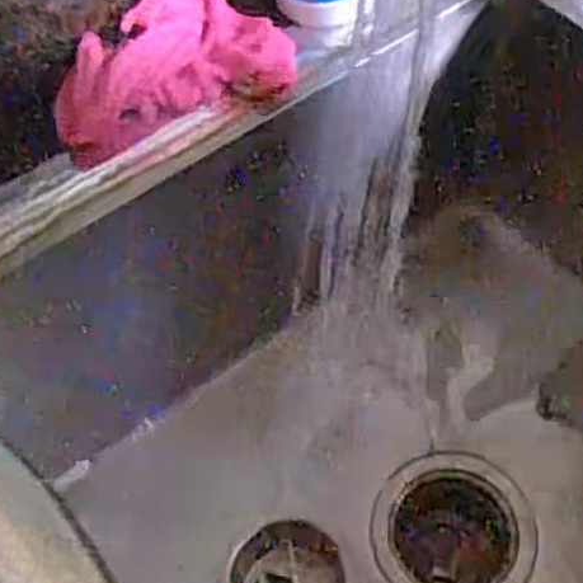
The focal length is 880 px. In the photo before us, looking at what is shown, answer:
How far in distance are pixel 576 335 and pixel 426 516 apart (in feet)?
0.547

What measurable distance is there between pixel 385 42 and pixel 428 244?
6.35 inches

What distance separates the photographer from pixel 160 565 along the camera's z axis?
1.955 ft

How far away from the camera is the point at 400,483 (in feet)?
2.036

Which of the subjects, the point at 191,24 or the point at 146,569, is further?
the point at 146,569

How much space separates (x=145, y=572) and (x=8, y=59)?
33.6 cm

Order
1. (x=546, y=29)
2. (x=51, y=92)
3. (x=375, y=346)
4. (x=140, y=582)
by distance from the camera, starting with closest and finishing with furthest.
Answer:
1. (x=51, y=92)
2. (x=546, y=29)
3. (x=140, y=582)
4. (x=375, y=346)

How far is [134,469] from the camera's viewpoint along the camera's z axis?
615 mm

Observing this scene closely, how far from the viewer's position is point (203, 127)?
48.7cm

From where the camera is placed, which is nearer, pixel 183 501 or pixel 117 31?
pixel 117 31

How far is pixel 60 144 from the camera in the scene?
0.489 metres

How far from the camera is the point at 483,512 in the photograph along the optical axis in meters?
0.608

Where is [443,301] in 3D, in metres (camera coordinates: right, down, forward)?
(0.112, 0.007, 0.640)

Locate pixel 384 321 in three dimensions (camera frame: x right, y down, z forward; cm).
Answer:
(6.8, 2.2, 64.7)

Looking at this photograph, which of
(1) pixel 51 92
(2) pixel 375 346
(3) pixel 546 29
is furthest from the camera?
(2) pixel 375 346

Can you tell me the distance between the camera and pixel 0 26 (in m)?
0.461

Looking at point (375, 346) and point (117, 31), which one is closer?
point (117, 31)

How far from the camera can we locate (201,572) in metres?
0.597

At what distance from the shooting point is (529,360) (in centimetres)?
63.4

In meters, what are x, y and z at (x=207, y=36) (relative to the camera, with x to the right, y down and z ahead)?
(-0.048, -0.145, 0.495)

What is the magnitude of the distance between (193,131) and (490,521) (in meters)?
0.333

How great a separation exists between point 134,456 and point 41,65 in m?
0.277

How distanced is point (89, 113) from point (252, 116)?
0.090 meters
